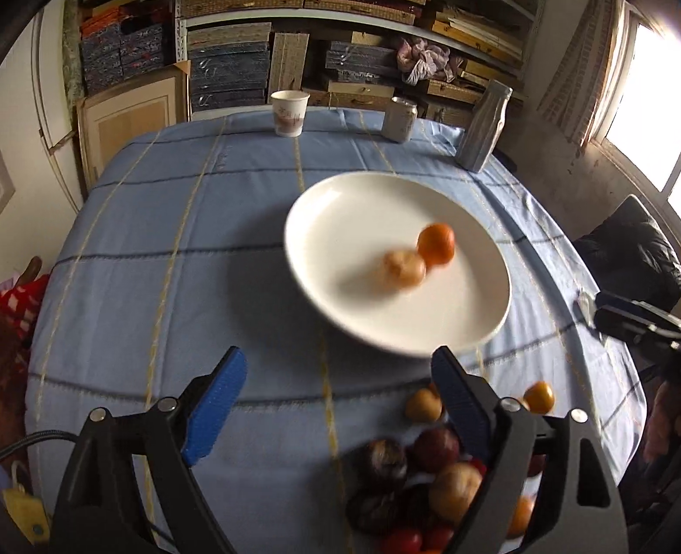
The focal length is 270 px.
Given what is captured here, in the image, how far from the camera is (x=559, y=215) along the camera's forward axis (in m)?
1.169

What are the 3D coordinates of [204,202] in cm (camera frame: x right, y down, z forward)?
(-18.2, -10.0, 32.0)

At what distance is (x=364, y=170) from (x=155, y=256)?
33.4 cm

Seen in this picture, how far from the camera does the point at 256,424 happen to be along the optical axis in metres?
0.180

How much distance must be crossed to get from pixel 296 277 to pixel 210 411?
152 millimetres

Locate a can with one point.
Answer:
(399,119)

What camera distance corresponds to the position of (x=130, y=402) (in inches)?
6.35

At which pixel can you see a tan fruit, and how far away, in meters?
(404, 269), 0.240 meters

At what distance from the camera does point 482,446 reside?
0.061m

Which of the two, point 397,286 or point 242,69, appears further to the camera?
point 242,69

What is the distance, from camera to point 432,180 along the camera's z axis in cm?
43.4

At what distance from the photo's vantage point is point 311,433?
183 millimetres

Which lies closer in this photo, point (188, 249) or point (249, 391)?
point (249, 391)

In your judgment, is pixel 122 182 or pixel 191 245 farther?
pixel 122 182

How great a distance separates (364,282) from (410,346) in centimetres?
8.9

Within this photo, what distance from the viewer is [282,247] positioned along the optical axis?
291mm

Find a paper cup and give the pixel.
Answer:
(290, 113)

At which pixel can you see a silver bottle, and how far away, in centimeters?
(484, 125), 41.6 centimeters

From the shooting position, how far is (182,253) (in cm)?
26.5

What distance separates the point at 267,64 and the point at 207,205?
1114mm

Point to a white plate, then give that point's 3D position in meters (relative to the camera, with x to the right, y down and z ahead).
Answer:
(351, 306), at (0.010, 0.027, 0.243)

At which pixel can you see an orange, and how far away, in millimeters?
(436, 244), 265 millimeters

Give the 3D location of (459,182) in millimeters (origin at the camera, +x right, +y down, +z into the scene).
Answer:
(225, -178, 451)
